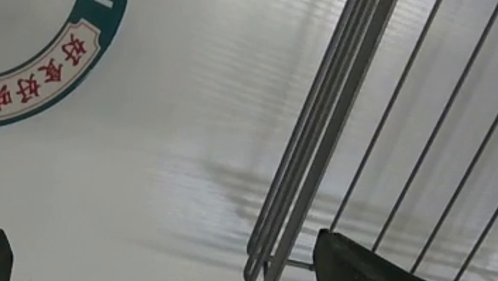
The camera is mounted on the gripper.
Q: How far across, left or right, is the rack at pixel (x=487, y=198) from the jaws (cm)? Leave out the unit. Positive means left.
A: -19
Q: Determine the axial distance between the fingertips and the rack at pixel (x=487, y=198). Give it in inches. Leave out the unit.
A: 5
